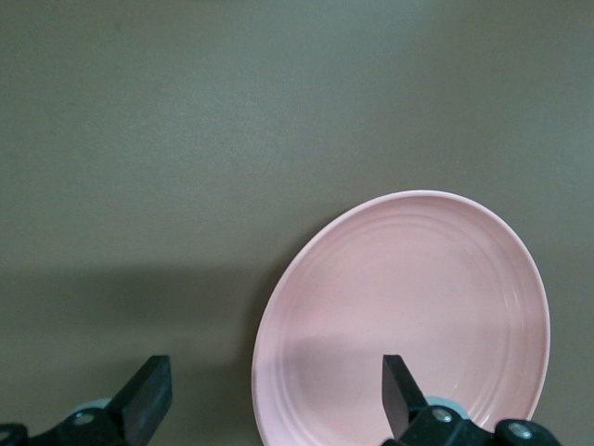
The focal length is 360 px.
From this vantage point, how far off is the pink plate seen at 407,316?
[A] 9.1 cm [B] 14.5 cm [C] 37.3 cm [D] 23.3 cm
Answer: D
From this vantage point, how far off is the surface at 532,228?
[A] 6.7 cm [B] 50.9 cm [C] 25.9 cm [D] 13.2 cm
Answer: C
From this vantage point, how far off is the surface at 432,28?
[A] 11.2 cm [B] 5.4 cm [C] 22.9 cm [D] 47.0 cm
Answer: C
